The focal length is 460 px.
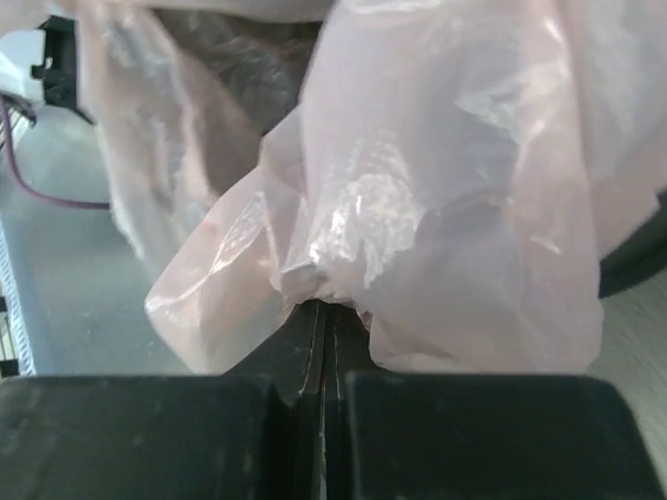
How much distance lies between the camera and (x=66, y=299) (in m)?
0.65

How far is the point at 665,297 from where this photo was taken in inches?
10.79

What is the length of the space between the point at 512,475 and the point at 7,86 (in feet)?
1.73

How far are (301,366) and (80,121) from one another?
0.73 meters

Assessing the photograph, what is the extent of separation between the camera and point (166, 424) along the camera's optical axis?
1.28 inches

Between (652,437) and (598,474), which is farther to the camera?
(652,437)

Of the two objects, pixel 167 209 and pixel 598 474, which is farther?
pixel 167 209

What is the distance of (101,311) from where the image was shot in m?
0.59

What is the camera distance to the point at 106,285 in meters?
0.60

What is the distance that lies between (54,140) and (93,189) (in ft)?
0.51

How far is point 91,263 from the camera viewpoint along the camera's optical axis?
62.1 cm

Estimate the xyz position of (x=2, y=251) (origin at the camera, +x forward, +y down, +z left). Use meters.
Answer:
(0.777, 0.003, 0.565)

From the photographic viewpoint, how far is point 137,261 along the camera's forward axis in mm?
563

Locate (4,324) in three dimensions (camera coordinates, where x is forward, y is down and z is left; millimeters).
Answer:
(750, 123, 541)

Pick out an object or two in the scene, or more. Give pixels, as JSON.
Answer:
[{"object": "film", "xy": [451, 175]}]

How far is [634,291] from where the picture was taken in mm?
282

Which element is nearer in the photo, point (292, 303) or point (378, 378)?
point (378, 378)

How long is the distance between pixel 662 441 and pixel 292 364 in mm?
287
